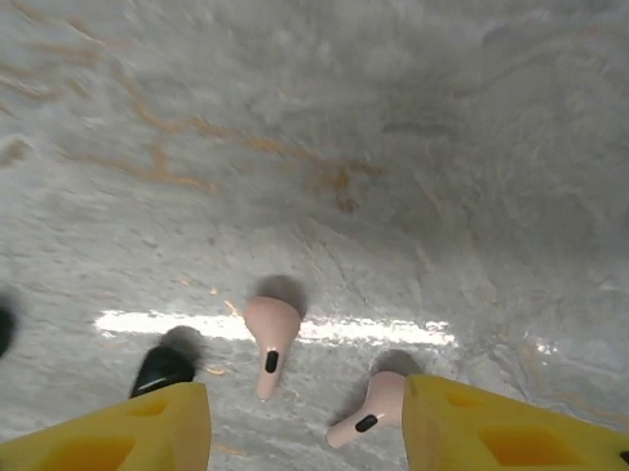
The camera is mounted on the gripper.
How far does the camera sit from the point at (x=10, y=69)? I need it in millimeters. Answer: 140mm.
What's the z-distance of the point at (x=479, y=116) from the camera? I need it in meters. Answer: 0.124m.
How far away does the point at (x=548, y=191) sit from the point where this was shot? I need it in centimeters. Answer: 12.6cm.
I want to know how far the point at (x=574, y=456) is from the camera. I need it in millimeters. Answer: 66mm.
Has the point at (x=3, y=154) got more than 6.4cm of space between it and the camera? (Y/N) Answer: Y.
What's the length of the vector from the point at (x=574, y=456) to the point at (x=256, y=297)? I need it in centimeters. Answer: 9.1cm.
